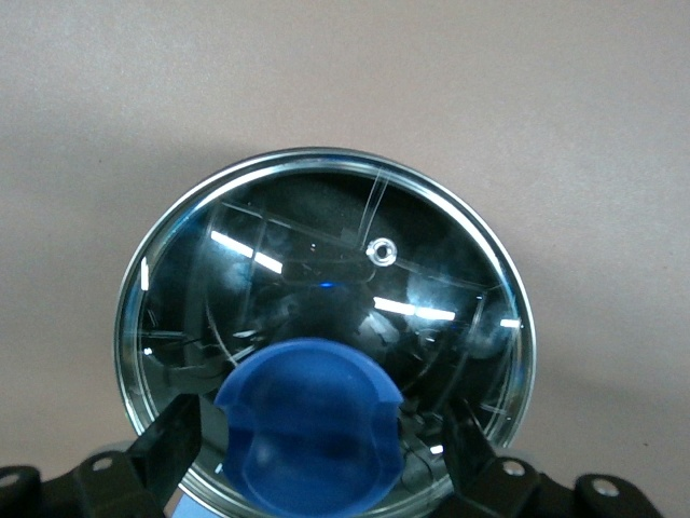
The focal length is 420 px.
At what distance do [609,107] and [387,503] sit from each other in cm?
23.3

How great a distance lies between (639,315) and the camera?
25.2 centimetres

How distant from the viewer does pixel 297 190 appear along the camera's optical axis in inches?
6.58

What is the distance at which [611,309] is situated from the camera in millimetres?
251

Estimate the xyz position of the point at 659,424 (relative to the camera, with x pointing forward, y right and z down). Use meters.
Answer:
(0.266, 0.200, 0.103)

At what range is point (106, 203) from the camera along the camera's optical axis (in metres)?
0.245

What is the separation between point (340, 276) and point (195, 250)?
60mm

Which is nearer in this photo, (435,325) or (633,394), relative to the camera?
(435,325)

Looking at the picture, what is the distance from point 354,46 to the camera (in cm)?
22.6

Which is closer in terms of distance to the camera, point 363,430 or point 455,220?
point 363,430

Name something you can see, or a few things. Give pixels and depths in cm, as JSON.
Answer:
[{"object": "blue knob", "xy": [311, 424], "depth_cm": 13.3}]

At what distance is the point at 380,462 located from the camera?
0.130 meters

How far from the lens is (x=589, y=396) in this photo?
263mm

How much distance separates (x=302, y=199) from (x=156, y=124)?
0.125 metres

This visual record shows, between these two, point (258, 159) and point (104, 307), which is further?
point (104, 307)

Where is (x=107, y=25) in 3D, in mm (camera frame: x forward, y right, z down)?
(226, -132, -130)

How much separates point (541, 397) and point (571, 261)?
88 mm

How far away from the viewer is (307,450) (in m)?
0.133
